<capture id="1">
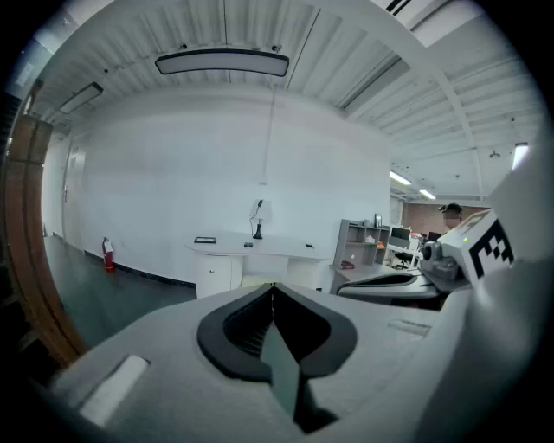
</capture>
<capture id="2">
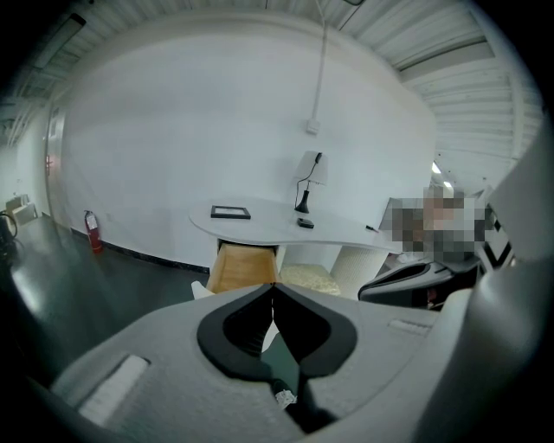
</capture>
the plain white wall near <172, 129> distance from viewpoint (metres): 0.7
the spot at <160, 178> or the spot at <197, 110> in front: spot at <197, 110>
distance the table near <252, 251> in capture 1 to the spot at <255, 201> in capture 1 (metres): 0.5
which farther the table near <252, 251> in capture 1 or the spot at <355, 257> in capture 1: spot at <355, 257> in capture 1
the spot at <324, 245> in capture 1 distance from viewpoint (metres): 1.6
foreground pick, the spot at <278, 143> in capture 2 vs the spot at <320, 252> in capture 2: spot at <278, 143> in capture 2
